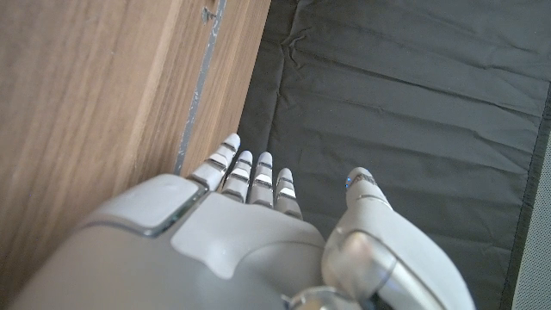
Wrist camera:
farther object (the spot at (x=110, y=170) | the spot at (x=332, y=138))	the spot at (x=332, y=138)
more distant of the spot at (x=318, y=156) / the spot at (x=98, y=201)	the spot at (x=318, y=156)
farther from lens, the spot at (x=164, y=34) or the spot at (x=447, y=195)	the spot at (x=447, y=195)
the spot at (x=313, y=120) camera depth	50.5 cm
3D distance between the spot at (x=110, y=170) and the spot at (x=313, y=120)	43.9 cm
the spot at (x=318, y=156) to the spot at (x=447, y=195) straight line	37.0 cm
